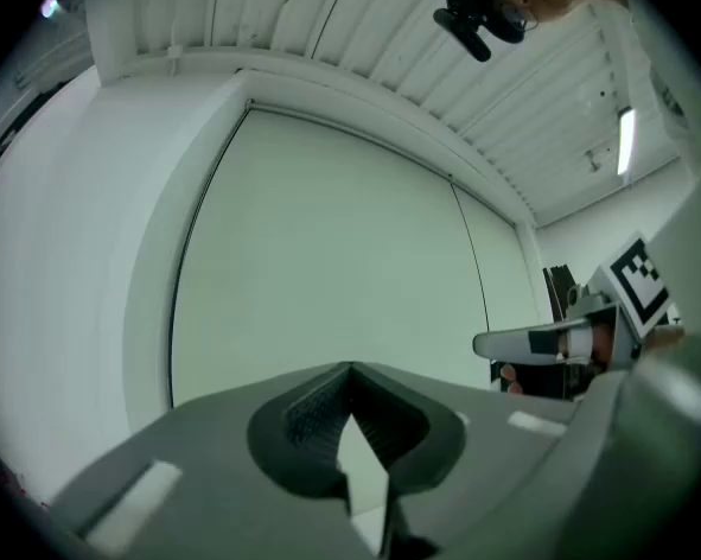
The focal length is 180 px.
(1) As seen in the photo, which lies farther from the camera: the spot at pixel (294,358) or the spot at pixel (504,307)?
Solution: It's the spot at pixel (504,307).
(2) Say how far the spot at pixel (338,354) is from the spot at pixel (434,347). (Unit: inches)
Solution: About 18.3 in apart.
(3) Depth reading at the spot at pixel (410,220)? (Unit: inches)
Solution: I'd estimate 37.0 in.
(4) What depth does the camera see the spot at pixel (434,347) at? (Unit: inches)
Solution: Maybe 29.7 in.
